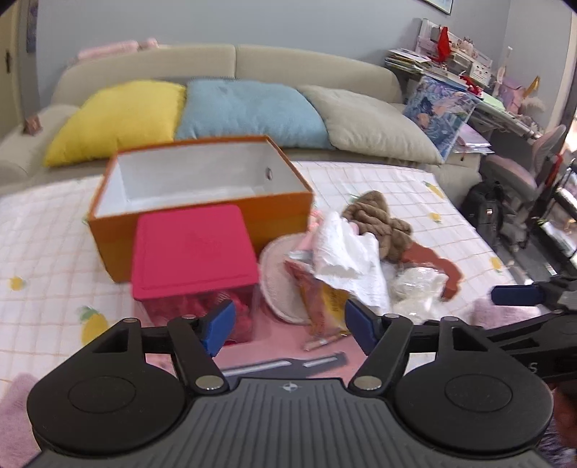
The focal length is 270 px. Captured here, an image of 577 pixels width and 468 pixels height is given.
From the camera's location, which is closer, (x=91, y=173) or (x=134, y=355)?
(x=134, y=355)

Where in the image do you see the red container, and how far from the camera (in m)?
(192,252), 0.241 m

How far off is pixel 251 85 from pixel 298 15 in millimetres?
794

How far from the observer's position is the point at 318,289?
0.992 feet

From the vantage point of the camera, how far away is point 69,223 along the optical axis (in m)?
0.39

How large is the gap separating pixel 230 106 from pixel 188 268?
0.57 m

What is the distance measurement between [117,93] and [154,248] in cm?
75.6

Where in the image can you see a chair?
[522, 169]

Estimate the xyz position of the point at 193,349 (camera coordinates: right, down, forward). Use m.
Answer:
(-0.030, 0.034, 0.076)

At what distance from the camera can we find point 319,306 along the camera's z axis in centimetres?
30.3

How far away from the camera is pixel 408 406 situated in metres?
0.05

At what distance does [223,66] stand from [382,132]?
832 mm

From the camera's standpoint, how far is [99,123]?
1.718 ft

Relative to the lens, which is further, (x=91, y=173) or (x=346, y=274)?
(x=91, y=173)

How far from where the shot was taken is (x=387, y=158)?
76.6 cm

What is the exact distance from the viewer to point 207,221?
0.901 ft

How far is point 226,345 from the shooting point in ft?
0.96

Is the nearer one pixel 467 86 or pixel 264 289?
pixel 264 289

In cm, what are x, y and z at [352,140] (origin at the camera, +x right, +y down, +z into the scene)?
(17.3, -28.0, 69.3)
